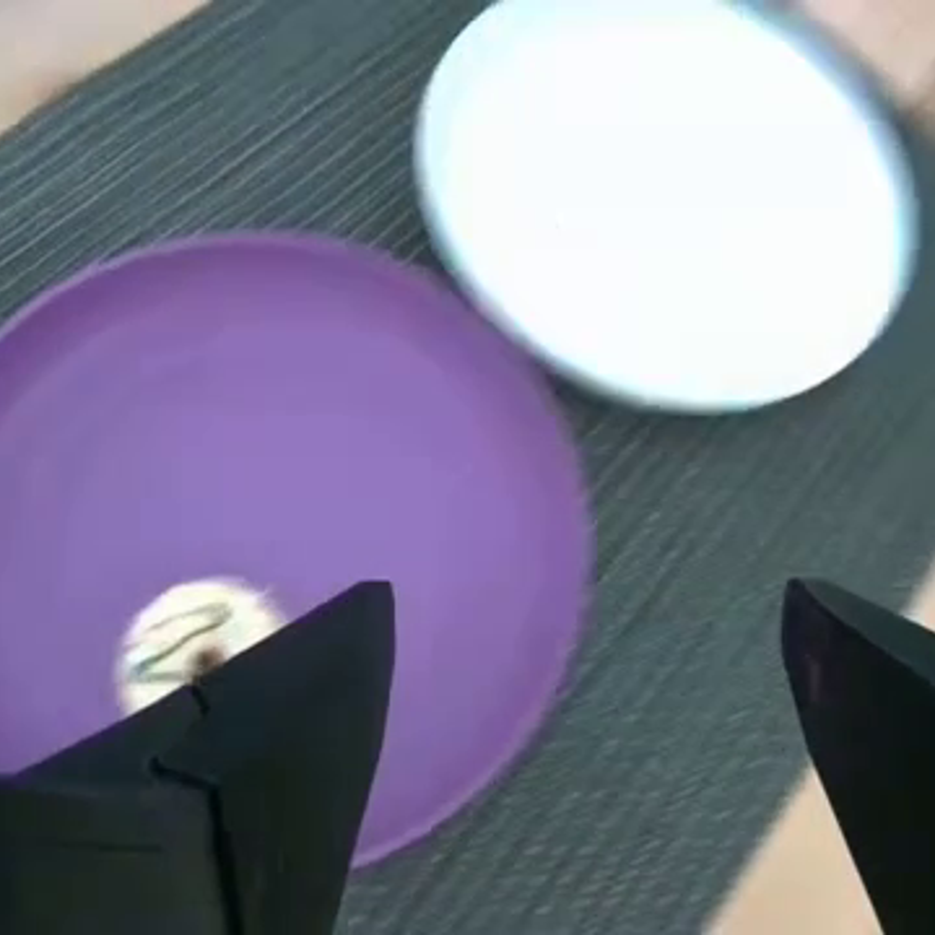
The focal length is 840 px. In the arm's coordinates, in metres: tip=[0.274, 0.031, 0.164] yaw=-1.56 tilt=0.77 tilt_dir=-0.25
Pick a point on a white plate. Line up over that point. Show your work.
White plate: pixel (666, 183)
Going straight down, the gripper lands at: (429, 733)
Offset right in the picture ≈ 0.085 m
Offset up in the picture ≈ 0.216 m
Picture right, in the arm's axes = (cos(yaw), sin(yaw)) = (cos(-1.56), sin(-1.56)) = (0.011, -1.000)
Picture up, in the arm's axes = (-sin(yaw), cos(yaw)) = (1.000, 0.011)
Move = offset right × picture right + offset up × picture up = 0.085 × (0.011, -1.000) + 0.216 × (1.000, 0.011) = (0.217, -0.083) m
Goal = tip + move = (0.274, 0.031) + (0.217, -0.083) = (0.491, -0.052) m
Length of the move = √(0.217² + (-0.083)²) = 0.232 m
Already lined up (within 0.02 m)? 0.232 ≥ 0.02, so no
